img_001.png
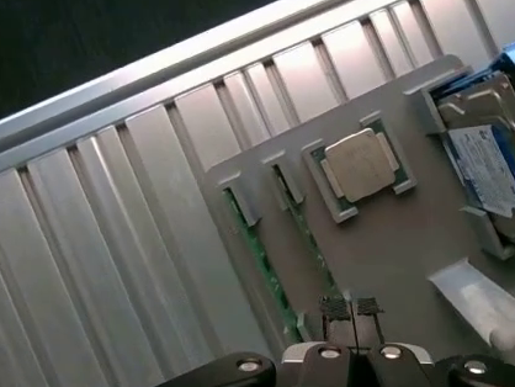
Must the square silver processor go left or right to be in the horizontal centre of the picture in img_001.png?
left
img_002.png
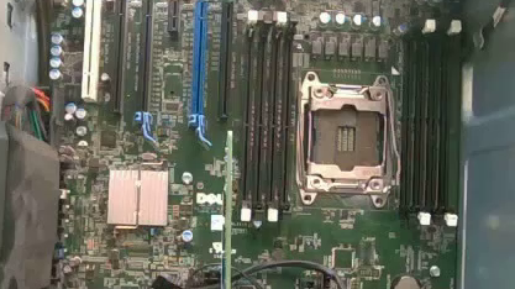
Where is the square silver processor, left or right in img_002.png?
left
